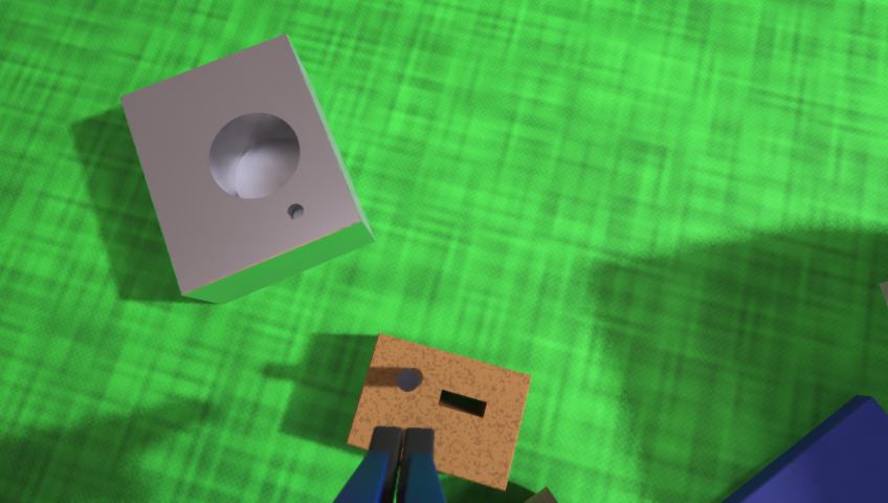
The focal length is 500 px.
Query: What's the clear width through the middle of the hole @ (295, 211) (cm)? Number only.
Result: 0.7
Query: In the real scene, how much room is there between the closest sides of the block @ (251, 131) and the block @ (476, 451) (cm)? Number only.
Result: 4.2
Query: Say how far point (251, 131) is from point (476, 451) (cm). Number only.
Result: 16.3
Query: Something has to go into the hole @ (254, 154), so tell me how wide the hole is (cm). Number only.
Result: 3.7
